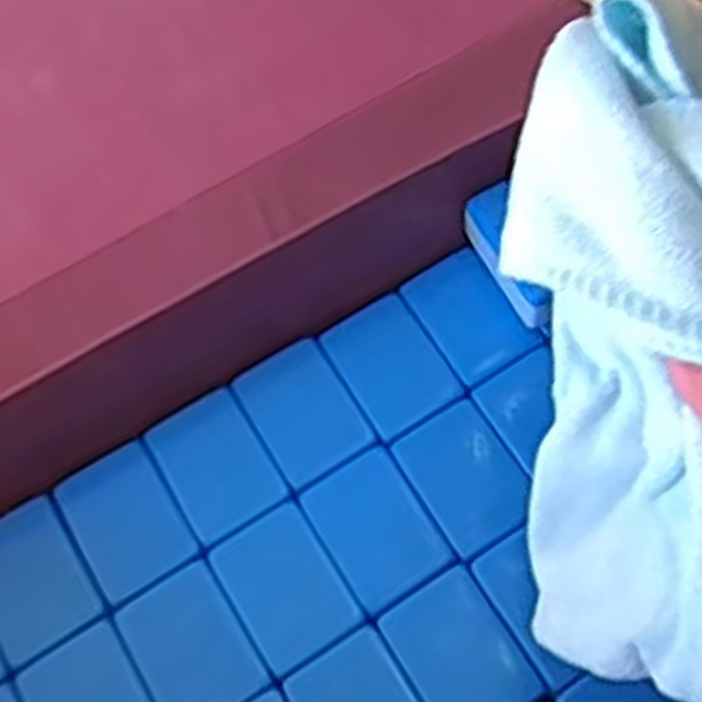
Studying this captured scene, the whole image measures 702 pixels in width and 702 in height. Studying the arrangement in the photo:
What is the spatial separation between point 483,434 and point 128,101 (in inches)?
8.29

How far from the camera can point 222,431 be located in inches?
17.30

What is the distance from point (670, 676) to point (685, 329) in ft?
0.295

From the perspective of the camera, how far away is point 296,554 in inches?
16.50

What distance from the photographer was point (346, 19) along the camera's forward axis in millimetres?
524

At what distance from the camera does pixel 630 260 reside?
0.290 metres

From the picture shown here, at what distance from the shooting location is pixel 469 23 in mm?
515

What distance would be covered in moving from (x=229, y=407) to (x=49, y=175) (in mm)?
132

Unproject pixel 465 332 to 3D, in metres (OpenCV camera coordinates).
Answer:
(0.043, -0.007, 0.447)

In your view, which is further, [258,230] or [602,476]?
[258,230]

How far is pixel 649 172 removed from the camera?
287 mm

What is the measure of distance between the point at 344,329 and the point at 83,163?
135mm

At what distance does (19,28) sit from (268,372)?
21.0 cm

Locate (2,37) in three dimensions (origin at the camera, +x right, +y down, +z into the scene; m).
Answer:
(-0.156, -0.141, 0.530)

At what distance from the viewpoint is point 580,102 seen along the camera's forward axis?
0.304m

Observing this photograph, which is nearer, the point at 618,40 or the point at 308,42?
the point at 618,40

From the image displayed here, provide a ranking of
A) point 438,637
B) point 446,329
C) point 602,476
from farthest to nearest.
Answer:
point 446,329
point 438,637
point 602,476

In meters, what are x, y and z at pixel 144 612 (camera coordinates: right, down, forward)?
(-0.069, 0.086, 0.415)

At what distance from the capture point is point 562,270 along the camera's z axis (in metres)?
0.298

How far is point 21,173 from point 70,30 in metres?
0.077

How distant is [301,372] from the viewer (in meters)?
0.447

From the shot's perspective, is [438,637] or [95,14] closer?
[438,637]

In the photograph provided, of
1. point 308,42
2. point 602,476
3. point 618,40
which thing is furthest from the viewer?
point 308,42
